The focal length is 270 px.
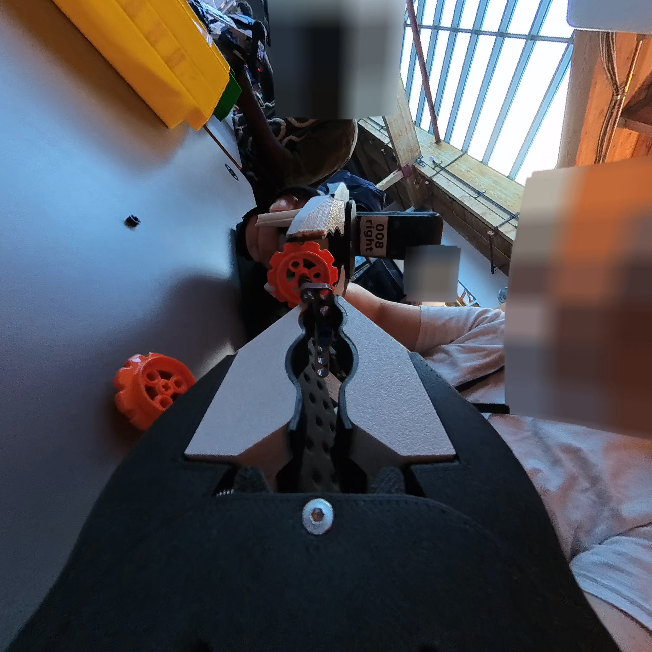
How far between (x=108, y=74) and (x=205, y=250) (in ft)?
0.75

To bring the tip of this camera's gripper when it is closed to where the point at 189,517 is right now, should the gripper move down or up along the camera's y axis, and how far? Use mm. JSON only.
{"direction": "down", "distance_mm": 49}

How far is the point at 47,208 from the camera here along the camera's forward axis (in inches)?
5.58

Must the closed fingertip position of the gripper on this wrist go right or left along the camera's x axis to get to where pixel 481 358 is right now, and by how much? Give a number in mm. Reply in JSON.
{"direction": "right", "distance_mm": 233}

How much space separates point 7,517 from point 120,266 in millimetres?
127

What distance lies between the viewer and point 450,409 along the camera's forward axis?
0.246 ft

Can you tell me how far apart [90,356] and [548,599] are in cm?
16.1

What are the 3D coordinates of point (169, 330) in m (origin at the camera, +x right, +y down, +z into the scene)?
(-0.096, 0.003, 0.168)

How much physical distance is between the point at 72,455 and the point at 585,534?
403mm

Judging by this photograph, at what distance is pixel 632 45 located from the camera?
1918 mm

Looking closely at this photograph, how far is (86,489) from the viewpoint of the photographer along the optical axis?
95mm

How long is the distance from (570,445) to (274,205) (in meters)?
0.39

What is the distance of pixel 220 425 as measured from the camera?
71 millimetres

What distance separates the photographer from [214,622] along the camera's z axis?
39mm

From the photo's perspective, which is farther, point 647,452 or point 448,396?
point 647,452

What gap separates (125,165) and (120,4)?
201 mm

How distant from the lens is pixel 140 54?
0.990 feet

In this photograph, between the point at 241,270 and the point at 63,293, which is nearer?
the point at 63,293

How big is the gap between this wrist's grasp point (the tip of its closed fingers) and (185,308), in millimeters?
106

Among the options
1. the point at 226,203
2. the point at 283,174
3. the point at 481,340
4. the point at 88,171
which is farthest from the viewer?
the point at 283,174

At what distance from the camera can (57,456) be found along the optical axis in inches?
3.66

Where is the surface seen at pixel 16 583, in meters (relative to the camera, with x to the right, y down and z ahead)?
(-0.082, 0.068, 0.072)

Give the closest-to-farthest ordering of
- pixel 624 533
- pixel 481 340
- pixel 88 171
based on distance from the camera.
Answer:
pixel 88 171
pixel 624 533
pixel 481 340

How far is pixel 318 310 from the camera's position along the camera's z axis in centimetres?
13.2

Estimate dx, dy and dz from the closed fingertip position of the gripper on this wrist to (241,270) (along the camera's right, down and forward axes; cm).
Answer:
(-9.2, -4.6, 14.8)

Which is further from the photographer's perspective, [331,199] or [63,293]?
[331,199]

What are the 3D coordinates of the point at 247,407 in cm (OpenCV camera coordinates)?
(-2.2, 2.3, 7.6)
